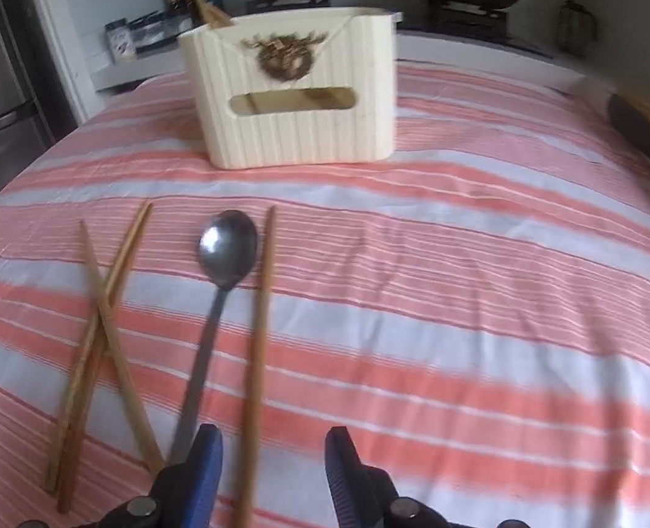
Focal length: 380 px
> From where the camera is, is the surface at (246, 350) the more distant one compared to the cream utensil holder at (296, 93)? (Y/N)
N
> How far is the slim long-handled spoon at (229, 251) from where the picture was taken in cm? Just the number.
21.0
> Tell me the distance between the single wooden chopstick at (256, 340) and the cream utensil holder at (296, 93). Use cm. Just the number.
18.9
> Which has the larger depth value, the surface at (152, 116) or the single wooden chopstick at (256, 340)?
surface at (152, 116)
